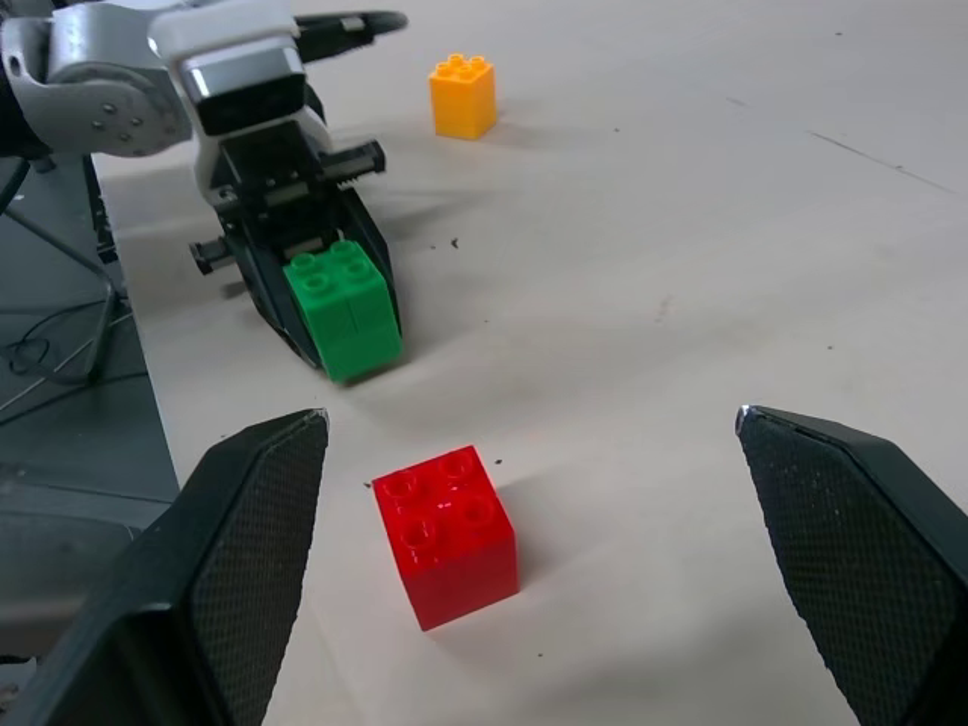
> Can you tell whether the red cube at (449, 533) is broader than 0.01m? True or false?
True
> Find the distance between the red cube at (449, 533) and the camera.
About 0.148m
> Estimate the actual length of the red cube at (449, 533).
About 0.044m
